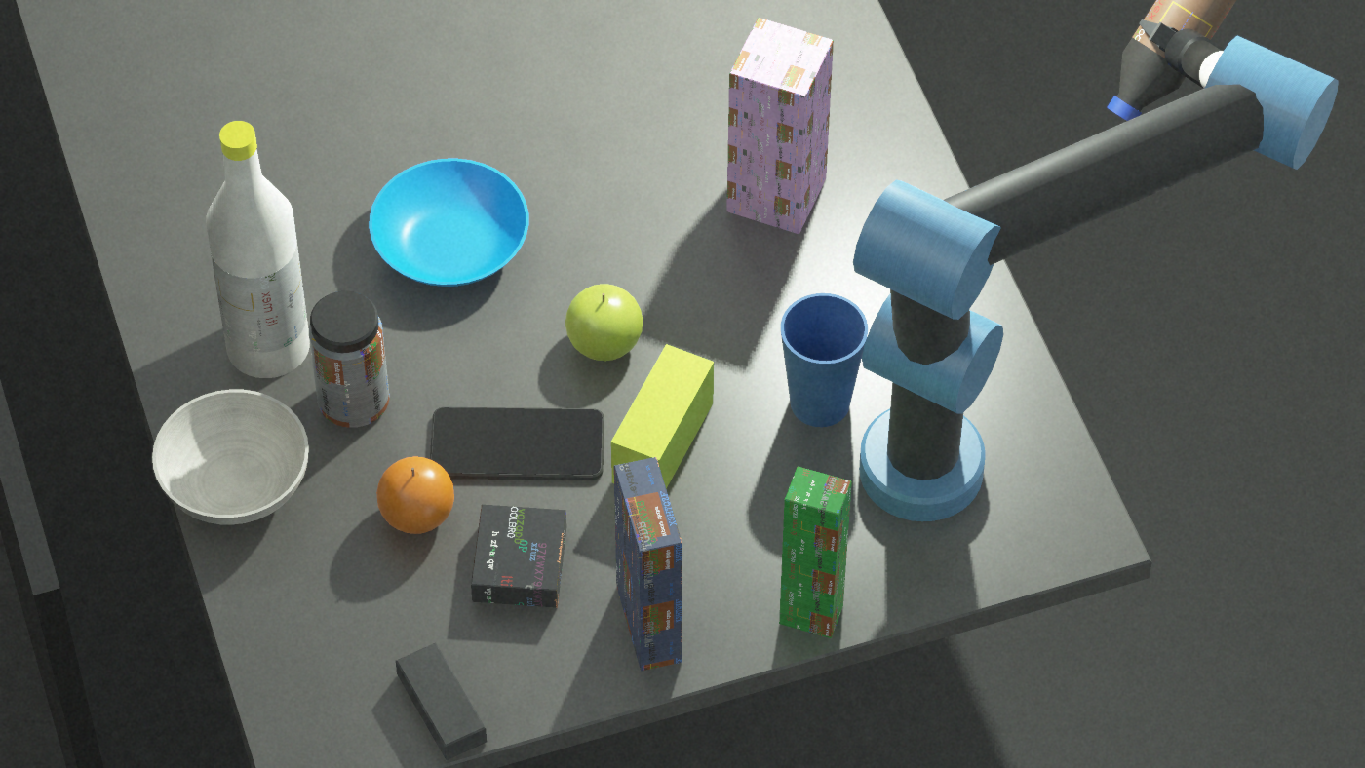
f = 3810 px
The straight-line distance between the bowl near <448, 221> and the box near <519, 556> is 0.39 metres.
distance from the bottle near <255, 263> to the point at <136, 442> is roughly 0.99 metres
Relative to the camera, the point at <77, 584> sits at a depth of 4.14 metres.
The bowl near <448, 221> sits 3.54 metres from the camera.
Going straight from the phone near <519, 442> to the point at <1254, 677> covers 1.05 metres.
